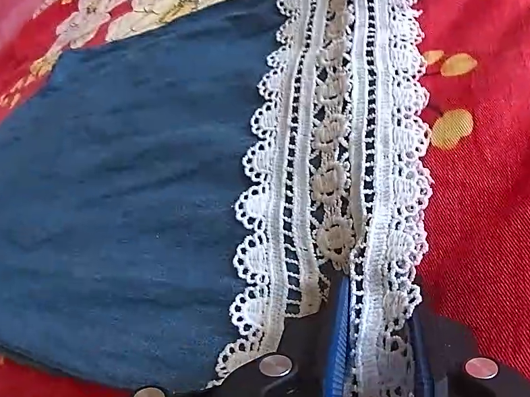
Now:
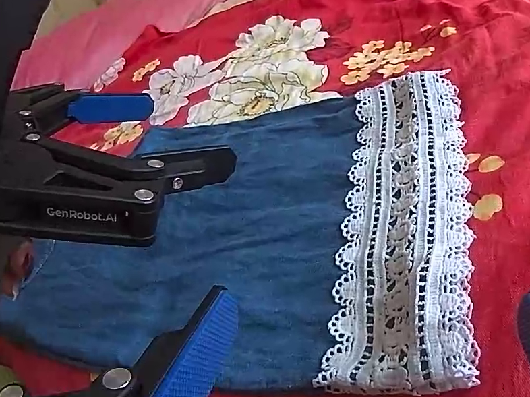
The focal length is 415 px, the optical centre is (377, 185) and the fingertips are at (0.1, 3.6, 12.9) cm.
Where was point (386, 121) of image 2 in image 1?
[315, 13]
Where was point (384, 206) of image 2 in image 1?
[302, 132]
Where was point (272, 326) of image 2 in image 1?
[160, 304]
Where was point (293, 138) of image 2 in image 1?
[204, 43]
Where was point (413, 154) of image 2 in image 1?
[344, 55]
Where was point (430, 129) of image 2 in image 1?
[371, 19]
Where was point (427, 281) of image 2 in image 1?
[364, 271]
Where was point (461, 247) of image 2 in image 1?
[415, 208]
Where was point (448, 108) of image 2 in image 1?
out of view
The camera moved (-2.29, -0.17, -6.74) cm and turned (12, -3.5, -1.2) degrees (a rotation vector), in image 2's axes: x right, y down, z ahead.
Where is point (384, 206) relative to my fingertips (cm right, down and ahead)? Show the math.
Match in image 1: (302, 132)
Lens distortion: small
With the camera's turn undone = (302, 132) rotated by (-12, 3.5, 1.2) degrees = (329, 218)
Parallax in x = 329 − 384 = -55 px
Pixels from centre = 329 − 377 = -48 px
Depth = (focal length × move right − pixels from centre × move ahead) / parallax = (415 × (-2.29) − (-48) × (-6.74)) / (-55) = (-950.35 − 323.52) / (-55) = -1273.87 / (-55) = 23.2 cm
Right of the camera = (x − centre x) × depth / focal length = (384 − 377) × 23.2 / 415 = 0.4 cm
Down from the camera = (y − centre y) × depth / focal length = (206 − 185) × 23.2 / 415 = 1.2 cm
Offset = (right, down, depth) − fingertips = (0.4, 1.2, 23.2) − (0.1, 3.6, 12.9) = (0.3, -2.4, 10.3) cm
Would closing now pinch that exact spot? no
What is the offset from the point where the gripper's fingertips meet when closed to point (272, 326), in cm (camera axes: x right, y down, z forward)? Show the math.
Match in image 1: (160, 304)
Lens distortion: too large to triangulate
Estimated depth ≈ 19.4 cm
Right of the camera ≈ -5.2 cm
Down from the camera ≈ 7.1 cm
Offset = (right, down, depth) − fingertips = (-5.2, 7.1, 19.4) − (0.1, 3.6, 12.9) = (-5.3, 3.5, 6.5) cm
Would closing now pinch that exact spot? no
